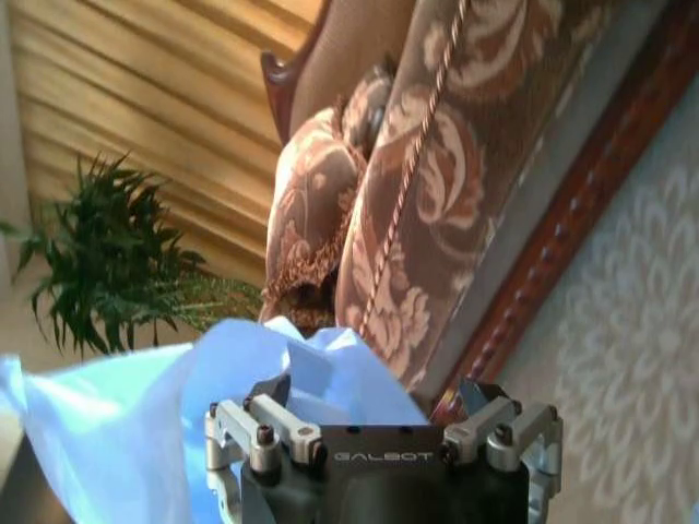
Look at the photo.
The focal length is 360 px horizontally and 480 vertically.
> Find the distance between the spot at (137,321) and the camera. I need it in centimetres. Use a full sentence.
The z-distance from the camera to the spot at (137,321) is 183.8 cm.
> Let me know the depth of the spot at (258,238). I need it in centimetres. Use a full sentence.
Seen from the camera, the spot at (258,238) lies at a depth of 255.4 cm.
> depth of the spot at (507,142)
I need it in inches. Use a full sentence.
The range from the camera to the spot at (507,142) is 19.8 in.
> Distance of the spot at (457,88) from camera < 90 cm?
Yes.
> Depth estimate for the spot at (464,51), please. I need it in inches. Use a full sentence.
The spot at (464,51) appears at a camera distance of 18.8 in.
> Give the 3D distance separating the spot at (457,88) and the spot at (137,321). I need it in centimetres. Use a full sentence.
Between the spot at (457,88) and the spot at (137,321), the distance is 189.0 cm.
